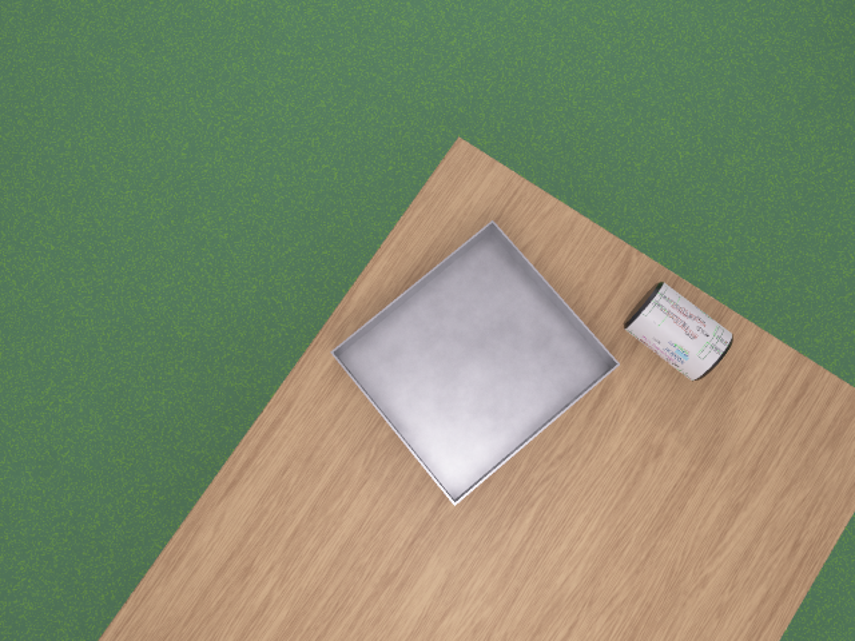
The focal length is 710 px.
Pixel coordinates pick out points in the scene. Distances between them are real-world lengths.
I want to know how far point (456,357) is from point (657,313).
about 25.1 cm
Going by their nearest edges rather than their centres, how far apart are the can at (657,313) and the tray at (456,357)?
about 3.7 cm
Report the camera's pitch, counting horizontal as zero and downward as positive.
about 80 deg
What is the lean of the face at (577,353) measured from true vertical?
about 90 deg
